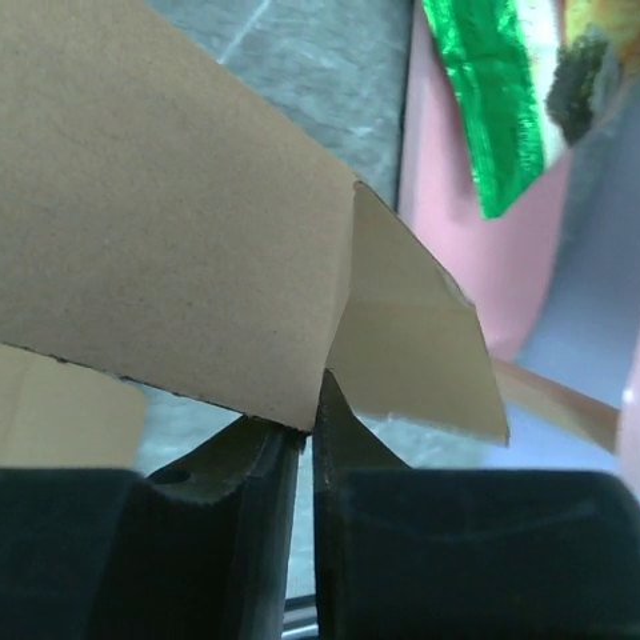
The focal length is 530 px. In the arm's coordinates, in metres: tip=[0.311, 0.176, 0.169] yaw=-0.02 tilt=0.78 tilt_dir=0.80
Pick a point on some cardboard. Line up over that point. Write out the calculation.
Cardboard: at (106, 207)
Spot straight below the gripper: (146, 270)
Error right in the picture ≈ -0.052 m
Error up in the picture ≈ 0.056 m
Picture right, in the arm's axes = (cos(yaw), sin(yaw)) = (cos(-0.02), sin(-0.02)) = (1.000, -0.020)
Picture up, in the arm's axes = (-sin(yaw), cos(yaw)) = (0.020, 1.000)
Move = error right · picture right + error up · picture up = -0.052 · (1.000, -0.020) + 0.056 · (0.020, 1.000) = (-0.051, 0.057) m
Target = tip + move = (0.311, 0.176) + (-0.051, 0.057) = (0.260, 0.233) m
Distance to move = √((-0.051)² + 0.057²) = 0.076 m
Lined up before the move (within 0.02 m)? 0.076 ≥ 0.02, so no
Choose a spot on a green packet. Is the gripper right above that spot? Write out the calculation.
Green packet: at (544, 72)
Spot straight below the gripper: (146, 270)
Error right in the picture ≈ 0.192 m
Error up in the picture ≈ 0.098 m
Picture right, in the arm's axes = (cos(yaw), sin(yaw)) = (cos(-0.02), sin(-0.02)) = (1.000, -0.020)
Picture up, in the arm's axes = (-sin(yaw), cos(yaw)) = (0.020, 1.000)
Move = error right · picture right + error up · picture up = 0.192 · (1.000, -0.020) + 0.098 · (0.020, 1.000) = (0.194, 0.094) m
Target = tip + move = (0.311, 0.176) + (0.194, 0.094) = (0.505, 0.270) m
Distance to move = √(0.194² + 0.094²) = 0.216 m
Lined up (within 0.02 m)? 0.216 ≥ 0.02, so no
